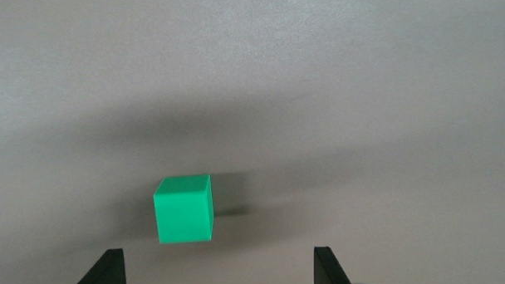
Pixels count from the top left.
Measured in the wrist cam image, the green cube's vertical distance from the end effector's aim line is 1.6 cm up.
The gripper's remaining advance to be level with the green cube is 4.4 cm.
